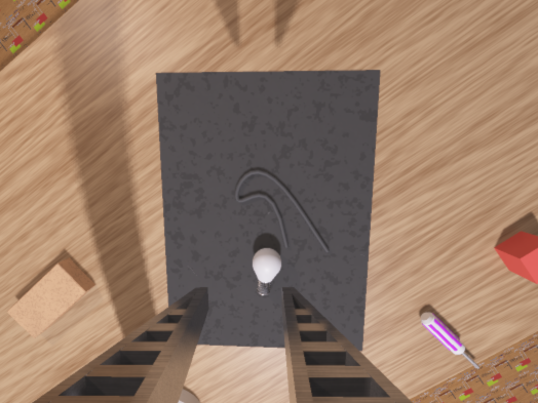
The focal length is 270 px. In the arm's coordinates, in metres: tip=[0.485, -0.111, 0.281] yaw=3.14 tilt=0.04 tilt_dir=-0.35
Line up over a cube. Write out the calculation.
Cube: at (531, 256)
Spot straight below the gripper: (266, 205)
Gap right in the image ≈ 0.289 m
Gap up in the image ≈ -0.052 m
Image right, in the arm's axes = (cos(yaw), sin(yaw)) = (cos(3.14), sin(3.14)) = (-1.000, 0.002)
Image up, in the arm's axes = (-sin(yaw), cos(yaw)) = (-0.002, -1.000)
Move = gap right × image right + gap up × image up = 0.289 × (-1.000, 0.002) + (-0.052) × (-0.002, -1.000) = (-0.289, 0.053) m
Goal = tip + move = (0.485, -0.111) + (-0.289, 0.053) = (0.196, -0.058) m
Length of the move = √((-0.289)² + 0.053²) = 0.294 m
Lined up already (within 0.02 m)? 0.294 ≥ 0.02, so no
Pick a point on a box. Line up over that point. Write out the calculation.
Box: at (50, 297)
Spot straight below the gripper: (266, 205)
Gap right in the image ≈ -0.277 m
Gap up in the image ≈ -0.117 m
Image right, in the arm's axes = (cos(yaw), sin(yaw)) = (cos(3.14), sin(3.14)) = (-1.000, 0.002)
Image up, in the arm's axes = (-sin(yaw), cos(yaw)) = (-0.002, -1.000)
Move = gap right × image right + gap up × image up = -0.277 × (-1.000, 0.002) + (-0.117) × (-0.002, -1.000) = (0.277, 0.116) m
Goal = tip + move = (0.485, -0.111) + (0.277, 0.116) = (0.762, 0.005) m
Length of the move = √(0.277² + 0.116²) = 0.300 m
Lined up already (within 0.02 m)? 0.300 ≥ 0.02, so no
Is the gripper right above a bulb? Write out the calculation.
Bulb: at (266, 269)
Spot straight below the gripper: (266, 205)
Gap right in the image ≈ 0.001 m
Gap up in the image ≈ -0.069 m
Image right, in the arm's axes = (cos(yaw), sin(yaw)) = (cos(3.14), sin(3.14)) = (-1.000, 0.002)
Image up, in the arm's axes = (-sin(yaw), cos(yaw)) = (-0.002, -1.000)
Move = gap right × image right + gap up × image up = 0.001 × (-1.000, 0.002) + (-0.069) × (-0.002, -1.000) = (-0.001, 0.069) m
Goal = tip + move = (0.485, -0.111) + (-0.001, 0.069) = (0.484, -0.042) m
Length of the move = √((-0.001)² + 0.069²) = 0.069 m
Lined up (within 0.02 m)? 0.069 ≥ 0.02, so no
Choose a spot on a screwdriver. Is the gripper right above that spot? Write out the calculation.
Screwdriver: at (445, 335)
Spot straight below the gripper: (266, 205)
Gap right in the image ≈ 0.218 m
Gap up in the image ≈ -0.160 m
Image right, in the arm's axes = (cos(yaw), sin(yaw)) = (cos(3.14), sin(3.14)) = (-1.000, 0.002)
Image up, in the arm's axes = (-sin(yaw), cos(yaw)) = (-0.002, -1.000)
Move = gap right × image right + gap up × image up = 0.218 × (-1.000, 0.002) + (-0.160) × (-0.002, -1.000) = (-0.218, 0.160) m
Goal = tip + move = (0.485, -0.111) + (-0.218, 0.160) = (0.267, 0.049) m
Length of the move = √((-0.218)² + 0.160²) = 0.270 m
Lined up (within 0.02 m)? 0.270 ≥ 0.02, so no
